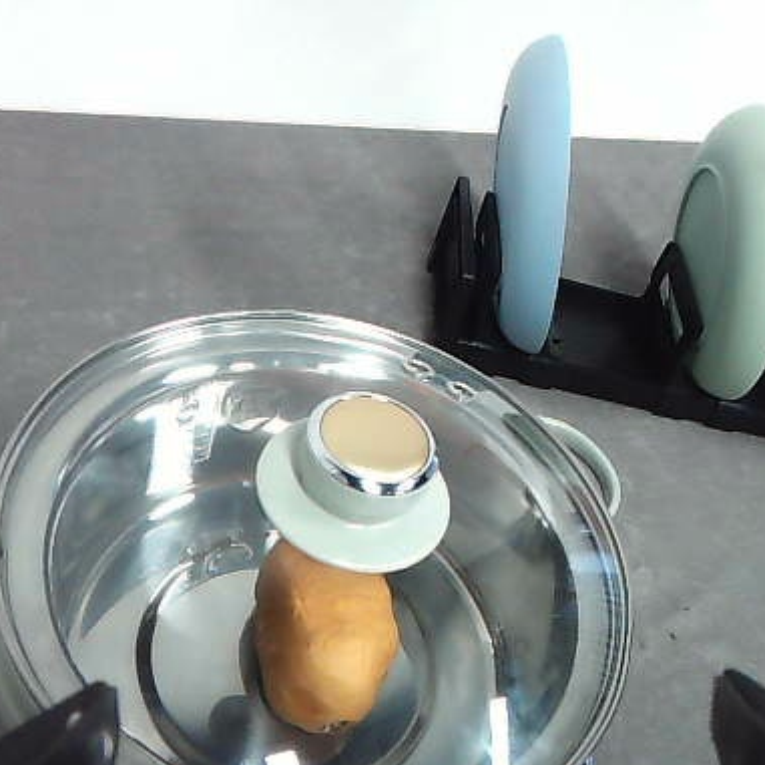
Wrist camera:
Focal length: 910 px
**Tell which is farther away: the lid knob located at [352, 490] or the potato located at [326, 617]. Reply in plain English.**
That's the potato.

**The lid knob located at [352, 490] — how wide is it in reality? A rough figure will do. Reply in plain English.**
It's about 6 cm across.

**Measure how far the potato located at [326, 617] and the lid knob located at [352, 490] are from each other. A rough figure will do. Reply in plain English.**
That's roughly 9 cm.

